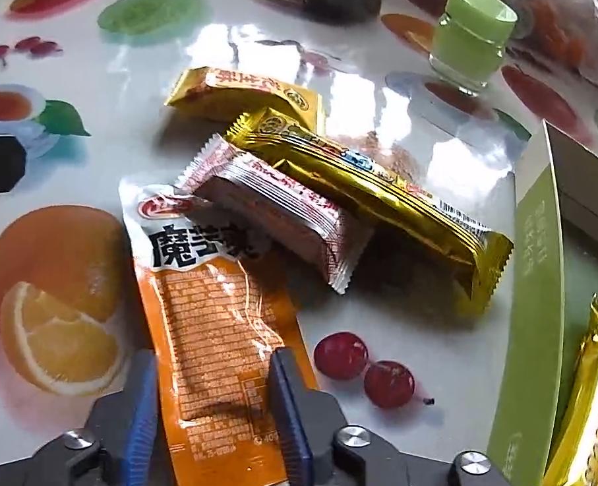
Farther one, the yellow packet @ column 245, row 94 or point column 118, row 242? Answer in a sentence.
The more distant is the yellow packet @ column 245, row 94.
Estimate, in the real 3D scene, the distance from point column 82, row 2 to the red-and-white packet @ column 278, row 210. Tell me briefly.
Looks like 26.8 cm.
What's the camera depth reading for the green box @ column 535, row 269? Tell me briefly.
Close to 15.3 cm.
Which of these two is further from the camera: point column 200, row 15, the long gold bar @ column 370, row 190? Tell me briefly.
Looks like point column 200, row 15.
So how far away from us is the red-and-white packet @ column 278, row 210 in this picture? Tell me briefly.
Roughly 14.1 cm from the viewpoint.
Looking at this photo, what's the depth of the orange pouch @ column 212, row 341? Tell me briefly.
Estimated at 12.2 cm.
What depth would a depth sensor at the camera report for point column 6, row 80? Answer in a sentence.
It's 18.8 cm away.
